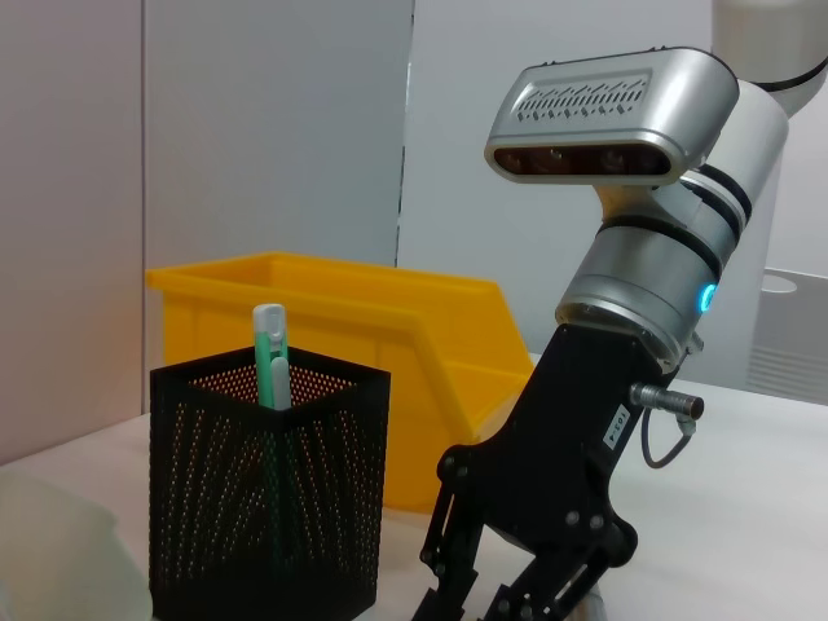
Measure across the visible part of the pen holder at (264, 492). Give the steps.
Actual size ≈ 9.7 cm
Edge pixels: (152, 484), (382, 484)
Size in pixels = 382 - 152 = 230 px
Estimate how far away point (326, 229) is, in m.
0.782
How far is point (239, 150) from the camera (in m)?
0.641
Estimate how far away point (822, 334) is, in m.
1.649
